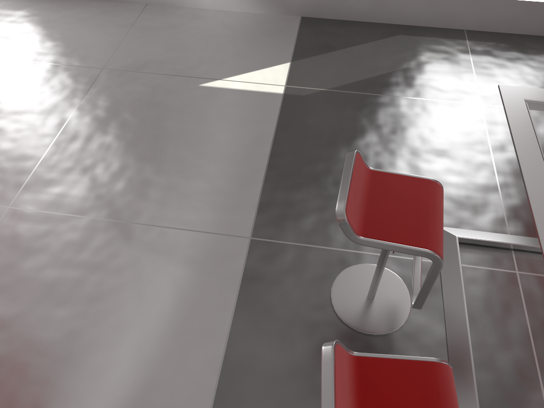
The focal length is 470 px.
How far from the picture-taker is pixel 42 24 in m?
4.30

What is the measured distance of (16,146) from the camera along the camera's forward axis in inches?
127

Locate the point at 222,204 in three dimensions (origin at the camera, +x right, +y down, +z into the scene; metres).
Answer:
(-0.31, 0.00, 2.90)

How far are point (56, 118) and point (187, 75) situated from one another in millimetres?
1045

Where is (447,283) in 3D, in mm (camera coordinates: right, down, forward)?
(937, 424, 2515)

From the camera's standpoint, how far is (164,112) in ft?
11.4

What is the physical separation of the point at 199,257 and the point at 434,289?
1288 mm

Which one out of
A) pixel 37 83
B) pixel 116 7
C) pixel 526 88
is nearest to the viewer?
pixel 526 88

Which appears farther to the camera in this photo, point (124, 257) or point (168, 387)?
point (124, 257)

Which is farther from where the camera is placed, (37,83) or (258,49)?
(258,49)

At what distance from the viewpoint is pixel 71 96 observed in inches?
142

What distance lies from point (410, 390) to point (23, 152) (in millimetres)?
2892

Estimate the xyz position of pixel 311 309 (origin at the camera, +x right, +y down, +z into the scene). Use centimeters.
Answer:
(20, 55, 243)

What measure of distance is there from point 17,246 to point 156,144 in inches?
42.6

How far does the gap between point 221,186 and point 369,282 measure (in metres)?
1.11

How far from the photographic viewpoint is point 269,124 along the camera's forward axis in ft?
11.1

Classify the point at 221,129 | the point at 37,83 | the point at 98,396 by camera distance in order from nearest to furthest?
the point at 98,396
the point at 221,129
the point at 37,83

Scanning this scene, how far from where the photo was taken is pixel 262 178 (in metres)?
3.04

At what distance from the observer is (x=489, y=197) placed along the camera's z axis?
9.64 feet

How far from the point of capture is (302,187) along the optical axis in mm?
2990

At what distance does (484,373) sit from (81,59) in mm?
3701

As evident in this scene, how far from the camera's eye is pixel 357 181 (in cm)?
192
